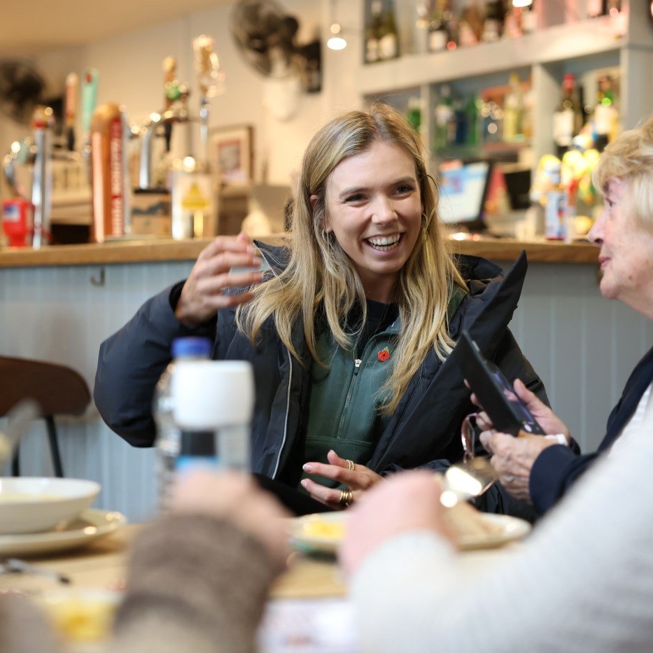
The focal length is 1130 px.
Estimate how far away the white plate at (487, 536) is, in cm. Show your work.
Opposite edges: (292, 533), (527, 533)
Actual size ~ 22.3 cm
Size in pixels = 527 - 292 = 235 px
Depth = focal length * actual size / size in pixels = 1130 * 22.3 / 235 = 107.2 cm
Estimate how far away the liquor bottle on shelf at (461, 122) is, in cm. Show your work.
Opposite edges: (461, 100), (460, 145)
Actual size ~ 23.0 cm
Size in pixels = sqrt((461 - 460)**2 + (145 - 100)**2) = 45 px
Depth = focal length * actual size / size in pixels = 1130 * 23.0 / 45 = 577.6 cm
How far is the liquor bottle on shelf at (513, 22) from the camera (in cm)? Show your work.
Opposite edges: (513, 6), (513, 37)
Actual size ~ 14.8 cm
Size in pixels = 37 - 6 = 31 px
Depth = focal length * actual size / size in pixels = 1130 * 14.8 / 31 = 539.5 cm
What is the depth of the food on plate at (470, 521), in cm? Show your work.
Opposite edges: (448, 533), (489, 526)
Actual size ~ 4.1 cm
Size in pixels = sqrt((489 - 448)**2 + (533 - 526)**2) = 42 px
Depth = focal length * actual size / size in pixels = 1130 * 4.1 / 42 = 110.3 cm
